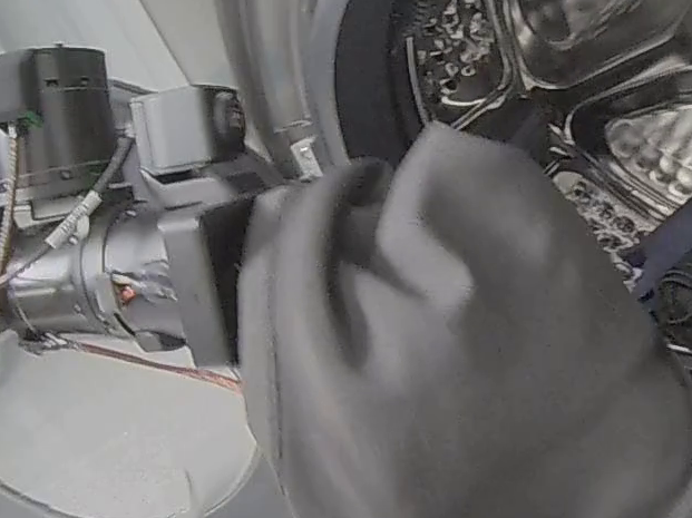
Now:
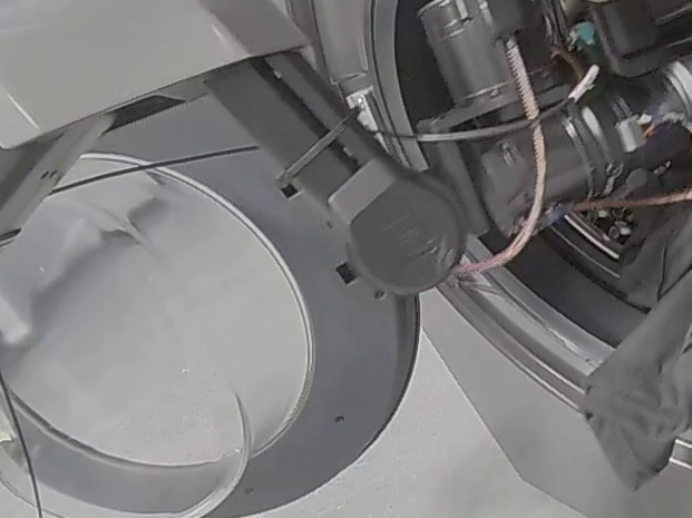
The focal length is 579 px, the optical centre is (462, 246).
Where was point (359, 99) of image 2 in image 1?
[303, 148]
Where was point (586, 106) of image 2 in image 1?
moved
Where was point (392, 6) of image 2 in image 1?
[329, 53]
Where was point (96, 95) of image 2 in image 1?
moved
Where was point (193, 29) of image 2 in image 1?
moved
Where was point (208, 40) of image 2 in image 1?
moved
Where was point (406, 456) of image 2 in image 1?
hidden
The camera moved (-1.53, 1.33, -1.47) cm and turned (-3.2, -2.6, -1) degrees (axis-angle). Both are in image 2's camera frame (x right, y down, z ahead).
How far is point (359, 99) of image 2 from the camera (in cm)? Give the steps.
In image 1: (303, 148)
Lens distortion: small
Without the rotation = (303, 148) rotated by (3.2, 2.6, 1) degrees = (331, 113)
Parallax in x = 331 - 359 = -28 px
Pixels from centre = 331 - 462 = -131 px
Depth = (focal length × move right - pixels from centre × move ahead) / parallax = (579 × (-1.53) - (-131) × (-1.47)) / (-28) = (-885.87 - 192.57) / (-28) = -1078.44 / (-28) = 38.5 cm
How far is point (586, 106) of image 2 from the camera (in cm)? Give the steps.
In image 1: it moved, so can't triangulate
Depth ≈ 27.9 cm
